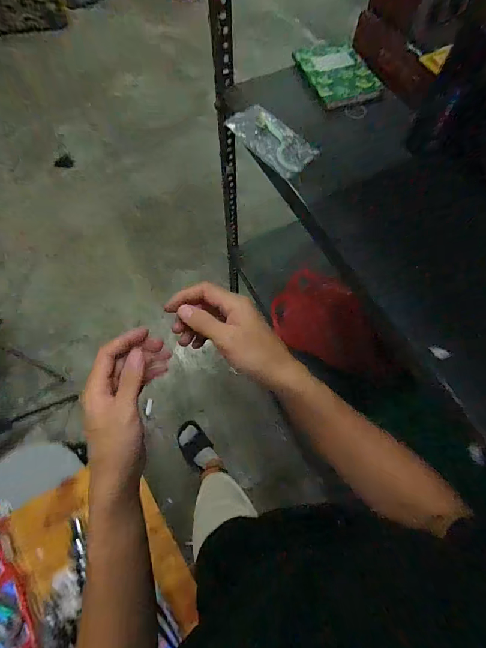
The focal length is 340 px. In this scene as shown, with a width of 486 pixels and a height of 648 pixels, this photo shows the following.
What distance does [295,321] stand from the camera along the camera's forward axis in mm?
823

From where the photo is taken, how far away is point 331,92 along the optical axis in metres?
0.56

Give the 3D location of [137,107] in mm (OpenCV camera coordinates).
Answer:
(-747, -1540, 2395)

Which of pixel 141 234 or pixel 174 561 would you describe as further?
pixel 141 234

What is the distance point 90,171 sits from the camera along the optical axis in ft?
6.68

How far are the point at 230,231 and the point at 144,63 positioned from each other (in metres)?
2.12

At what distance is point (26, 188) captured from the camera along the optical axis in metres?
1.94

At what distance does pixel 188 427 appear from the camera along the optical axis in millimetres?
1303

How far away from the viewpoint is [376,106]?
0.54 meters

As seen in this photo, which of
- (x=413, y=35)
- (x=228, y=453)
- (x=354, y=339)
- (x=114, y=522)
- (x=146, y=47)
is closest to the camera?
(x=114, y=522)

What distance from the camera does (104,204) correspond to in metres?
2.01

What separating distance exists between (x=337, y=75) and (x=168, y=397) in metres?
1.24

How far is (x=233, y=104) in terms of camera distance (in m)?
0.58

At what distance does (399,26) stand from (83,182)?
192.7 centimetres

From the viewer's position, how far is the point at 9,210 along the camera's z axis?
192.6 centimetres

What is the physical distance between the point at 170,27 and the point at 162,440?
252.0 cm

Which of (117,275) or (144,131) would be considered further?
(144,131)

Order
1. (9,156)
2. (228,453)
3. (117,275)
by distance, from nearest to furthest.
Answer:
(228,453) → (117,275) → (9,156)

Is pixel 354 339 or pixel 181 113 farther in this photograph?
pixel 181 113

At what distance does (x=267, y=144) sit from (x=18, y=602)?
1043 mm

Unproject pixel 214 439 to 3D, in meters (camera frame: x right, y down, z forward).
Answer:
(-0.119, 0.482, 1.407)

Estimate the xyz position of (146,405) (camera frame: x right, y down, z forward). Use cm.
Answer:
(-40.7, 34.3, 142.5)

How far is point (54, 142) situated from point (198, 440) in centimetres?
198.4
